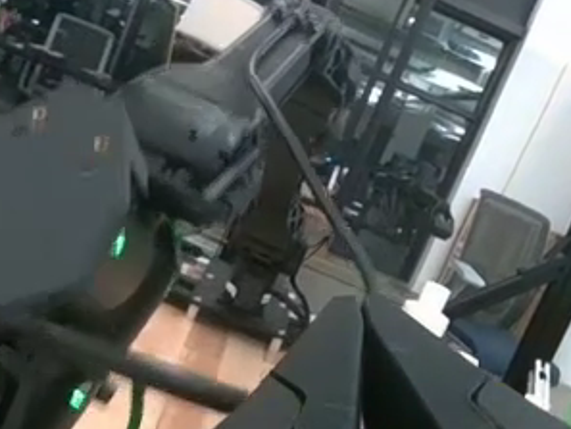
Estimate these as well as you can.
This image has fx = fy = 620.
In camera coordinates, pixel (523, 189) has a depth of 455 centimetres.
For pixel (537, 4) versus pixel (435, 295), closer to the camera is pixel (435, 295).
The distance from the camera to pixel (64, 68) is 429 centimetres.
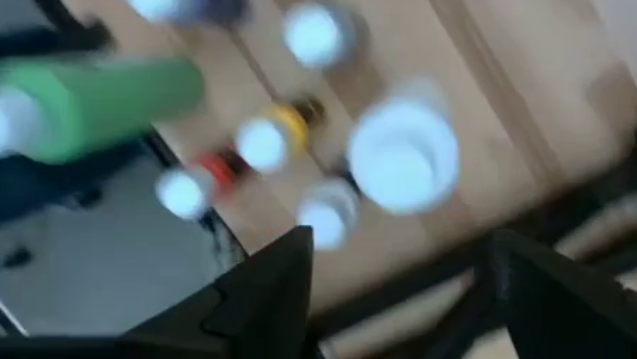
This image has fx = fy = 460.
In camera coordinates, pixel (598, 34) has a depth of 28 centimetres.
For pixel (350, 283) versus pixel (385, 142), closer to the camera is pixel (385, 142).
The distance from the camera to pixel (390, 276) is 37 centimetres.
